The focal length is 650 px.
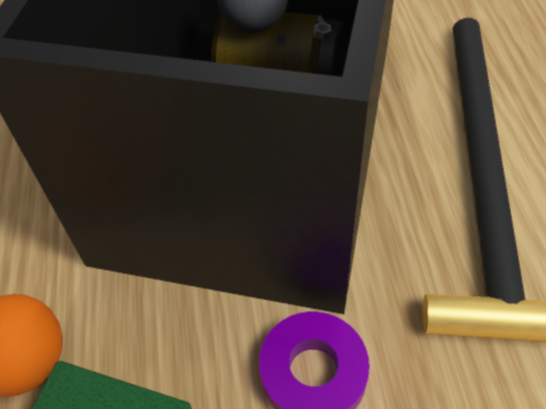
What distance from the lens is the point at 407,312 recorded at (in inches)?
18.35

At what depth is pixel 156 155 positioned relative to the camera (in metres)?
0.35

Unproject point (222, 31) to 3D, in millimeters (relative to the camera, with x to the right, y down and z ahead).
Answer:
(-42, -145, 535)

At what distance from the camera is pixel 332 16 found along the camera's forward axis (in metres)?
0.61

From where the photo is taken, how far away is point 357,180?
13.14 inches

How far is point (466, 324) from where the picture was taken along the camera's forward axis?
0.44 m

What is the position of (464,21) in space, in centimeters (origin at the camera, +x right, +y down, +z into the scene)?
(17.8, -17.1, 60.0)

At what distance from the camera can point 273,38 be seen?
0.53 m

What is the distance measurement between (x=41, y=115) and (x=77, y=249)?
154 mm

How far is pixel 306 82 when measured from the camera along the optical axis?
0.963 feet

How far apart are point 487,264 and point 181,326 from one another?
0.726ft

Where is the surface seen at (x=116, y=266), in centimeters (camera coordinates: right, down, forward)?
(-11.7, 4.6, 48.4)

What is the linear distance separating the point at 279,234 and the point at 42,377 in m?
0.18

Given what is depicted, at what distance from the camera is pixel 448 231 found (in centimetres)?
50.3

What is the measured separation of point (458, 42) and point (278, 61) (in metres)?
0.18

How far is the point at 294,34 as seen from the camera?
1.727 ft
